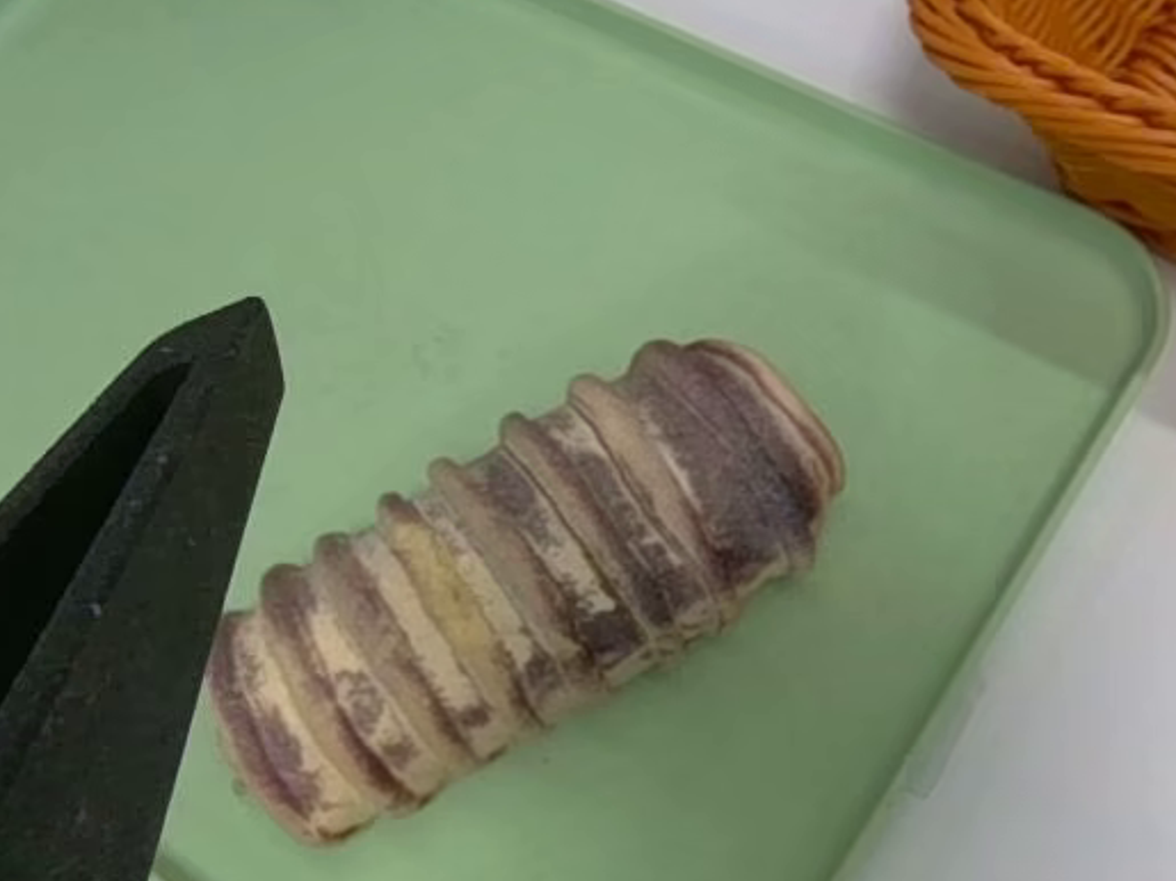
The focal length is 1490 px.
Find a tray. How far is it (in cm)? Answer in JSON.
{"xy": [261, 99], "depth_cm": 45.6}
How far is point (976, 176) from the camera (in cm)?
40.9
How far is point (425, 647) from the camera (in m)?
0.317
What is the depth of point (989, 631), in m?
0.346
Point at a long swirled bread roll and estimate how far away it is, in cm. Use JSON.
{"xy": [576, 551], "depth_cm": 32.6}
